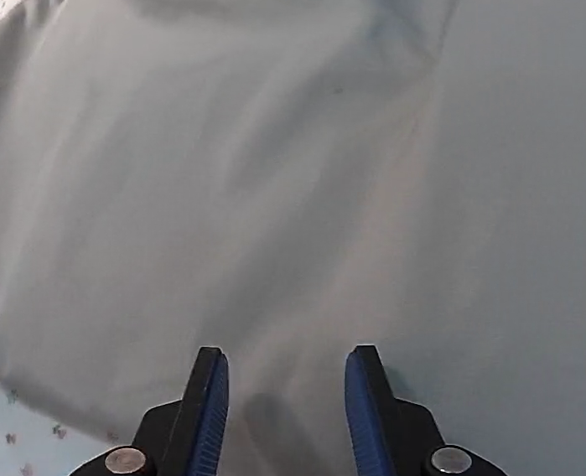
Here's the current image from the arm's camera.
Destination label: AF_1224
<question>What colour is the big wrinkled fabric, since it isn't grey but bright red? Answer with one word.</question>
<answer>Grey</answer>
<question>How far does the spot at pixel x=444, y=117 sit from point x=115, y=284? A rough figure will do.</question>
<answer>about 14 cm</answer>
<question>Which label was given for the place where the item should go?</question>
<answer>AF_1224</answer>
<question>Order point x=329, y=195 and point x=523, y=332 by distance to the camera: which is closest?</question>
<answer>point x=523, y=332</answer>
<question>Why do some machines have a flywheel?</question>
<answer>A flywheel stores spinning energy and helps keep the machine's speed steady.</answer>
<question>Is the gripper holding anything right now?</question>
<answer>No, its jaws are open with nothing gripped between them.</answer>
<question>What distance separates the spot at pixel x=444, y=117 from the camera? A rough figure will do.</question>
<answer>about 18 cm</answer>
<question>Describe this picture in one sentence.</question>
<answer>An open two-fingered gripper is over a large, plain, wrinkled sheet of fabric, with a bit of pale patterned surface showing at the lower left.</answer>
